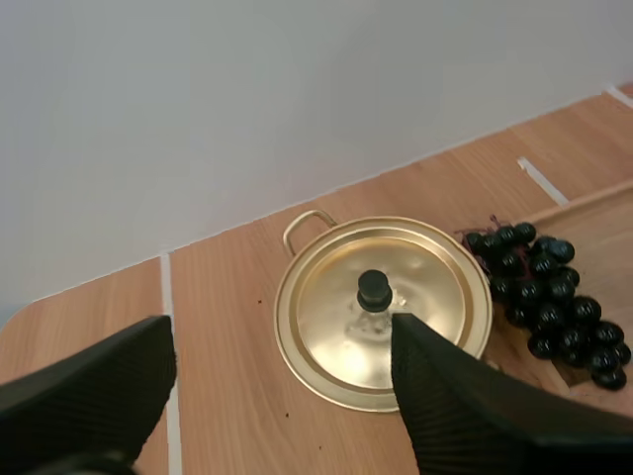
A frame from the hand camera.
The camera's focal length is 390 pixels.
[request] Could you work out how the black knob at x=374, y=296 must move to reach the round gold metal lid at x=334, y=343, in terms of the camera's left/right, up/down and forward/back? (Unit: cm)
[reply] 2.9 cm left / 3.8 cm down / 1.0 cm forward.
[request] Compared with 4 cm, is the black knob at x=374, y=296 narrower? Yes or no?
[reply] Yes.
